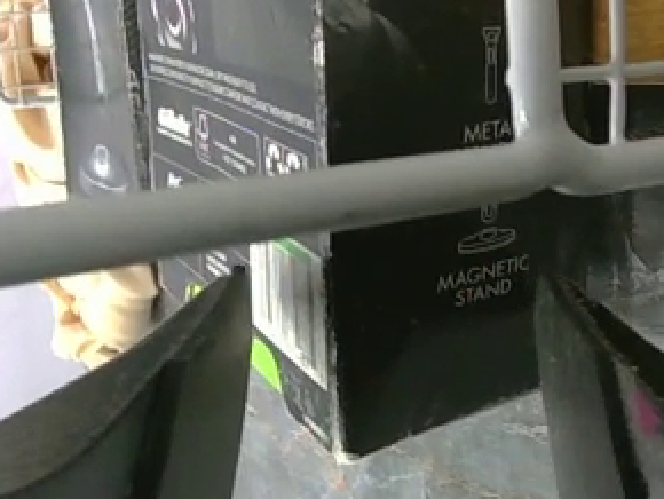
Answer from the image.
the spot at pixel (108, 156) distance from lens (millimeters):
261
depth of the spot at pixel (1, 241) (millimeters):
48
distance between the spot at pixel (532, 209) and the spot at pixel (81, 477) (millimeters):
91
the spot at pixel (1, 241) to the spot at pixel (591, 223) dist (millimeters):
135
